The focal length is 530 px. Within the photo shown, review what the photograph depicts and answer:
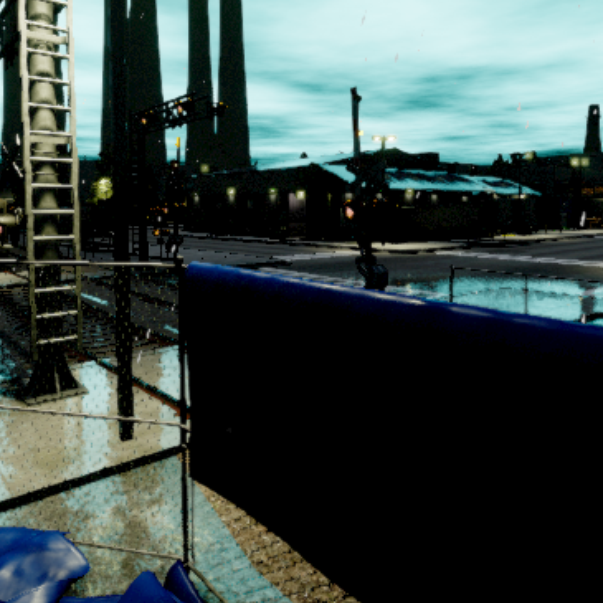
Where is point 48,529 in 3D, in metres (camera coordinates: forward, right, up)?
(6.62, -2.91, -2.58)

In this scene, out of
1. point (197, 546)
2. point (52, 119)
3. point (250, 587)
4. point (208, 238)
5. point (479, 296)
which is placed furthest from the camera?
point (208, 238)

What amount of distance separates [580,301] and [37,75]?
1886 centimetres

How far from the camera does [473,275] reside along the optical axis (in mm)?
29340

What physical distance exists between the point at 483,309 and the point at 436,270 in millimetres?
30061

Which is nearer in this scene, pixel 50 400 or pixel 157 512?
pixel 157 512

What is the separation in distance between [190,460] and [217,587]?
58.6 inches

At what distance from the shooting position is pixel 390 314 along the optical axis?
9.94 ft

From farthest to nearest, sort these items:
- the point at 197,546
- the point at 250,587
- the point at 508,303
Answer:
the point at 508,303 → the point at 197,546 → the point at 250,587

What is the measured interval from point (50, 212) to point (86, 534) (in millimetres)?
5730

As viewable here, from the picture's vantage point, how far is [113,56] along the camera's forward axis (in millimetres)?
7458

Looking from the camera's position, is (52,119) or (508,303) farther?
(508,303)

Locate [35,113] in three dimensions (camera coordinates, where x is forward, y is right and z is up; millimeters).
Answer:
(9545, -4875, 3504)

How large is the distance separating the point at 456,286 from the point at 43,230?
1961 cm

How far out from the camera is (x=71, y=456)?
8077 millimetres

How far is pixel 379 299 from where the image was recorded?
3117 millimetres

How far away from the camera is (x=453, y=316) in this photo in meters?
2.71

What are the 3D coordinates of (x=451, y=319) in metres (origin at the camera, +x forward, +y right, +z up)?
(2.71, 0.78, -0.08)

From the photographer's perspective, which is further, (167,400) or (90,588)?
(167,400)

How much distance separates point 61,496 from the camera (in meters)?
7.32

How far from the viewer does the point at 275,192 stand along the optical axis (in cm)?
5946

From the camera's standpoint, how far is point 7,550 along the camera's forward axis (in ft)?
19.4

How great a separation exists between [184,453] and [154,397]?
515 centimetres
